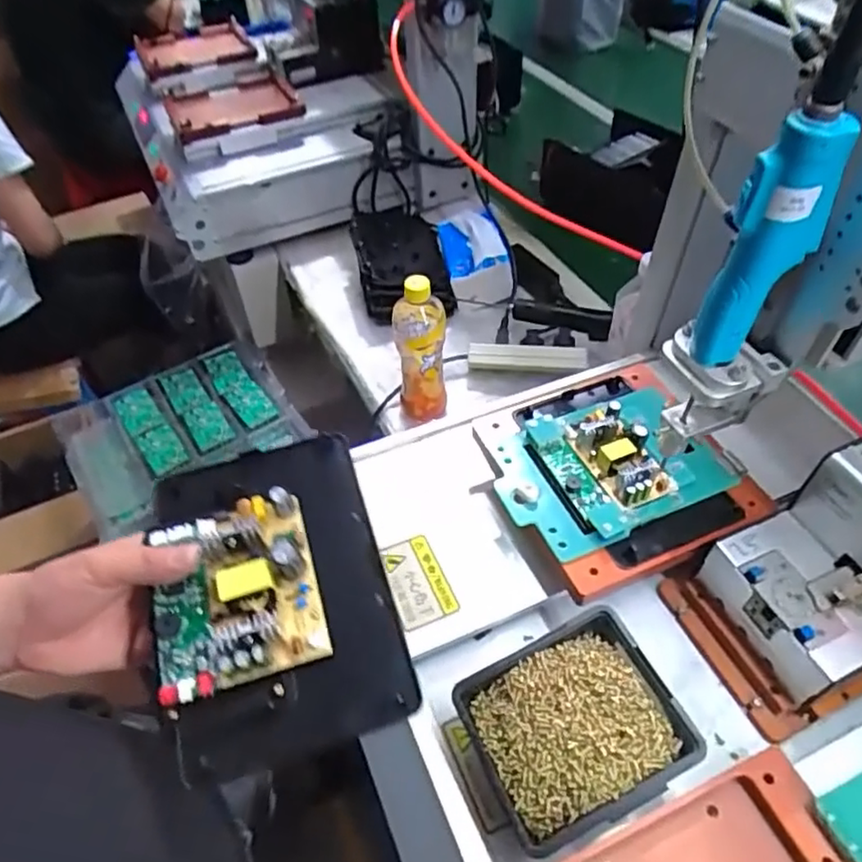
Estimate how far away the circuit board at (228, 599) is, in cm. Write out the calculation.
Edge pixels: (152, 622), (315, 568)
True size ≈ 9.5 cm
Size in pixels = √((315 − 152)² + (622 − 568)²) = 172 px
Focal length ≈ 640 px
Distance = focal length × true size ÷ size in pixels = 640 × 9.5 ÷ 172 = 35.3 cm
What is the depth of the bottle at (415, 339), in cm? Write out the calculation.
Edge pixels: (419, 274), (419, 422)
True size ≈ 18.9 cm
Size in pixels = 422 − 274 = 148 px
Distance = focal length × true size ÷ size in pixels = 640 × 18.9 ÷ 148 = 81.7 cm
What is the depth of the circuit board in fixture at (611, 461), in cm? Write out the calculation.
Edge pixels: (540, 415), (592, 521)
True size ≈ 10.3 cm
Size in pixels = √((592 − 540)² + (521 − 415)²) = 118 px
Distance = focal length × true size ÷ size in pixels = 640 × 10.3 ÷ 118 = 55.9 cm
